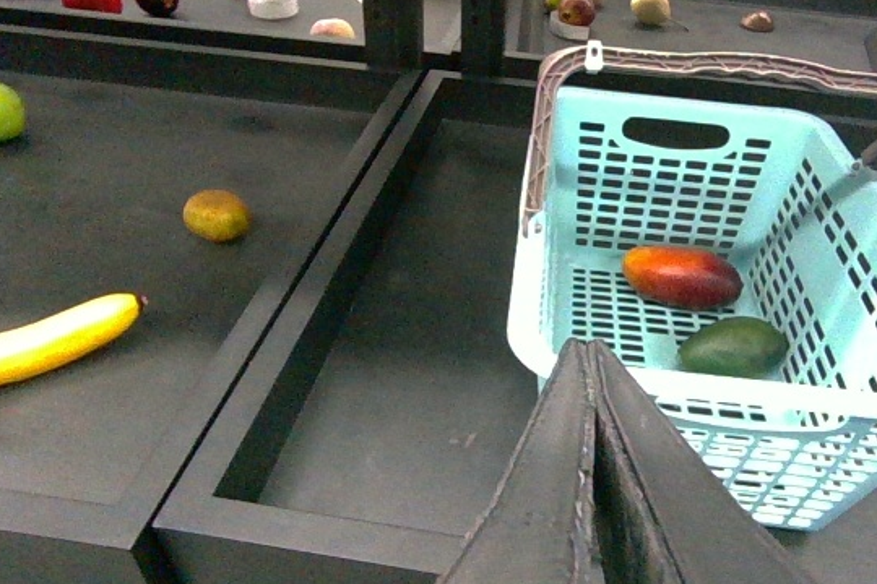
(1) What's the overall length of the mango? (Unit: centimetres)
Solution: It's about 11.6 cm long.
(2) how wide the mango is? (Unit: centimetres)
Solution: That'd be about 6.0 cm.
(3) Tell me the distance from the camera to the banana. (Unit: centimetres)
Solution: 54.5 cm, roughly.
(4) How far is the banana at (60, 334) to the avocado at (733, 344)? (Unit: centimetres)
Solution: Approximately 57.5 cm.
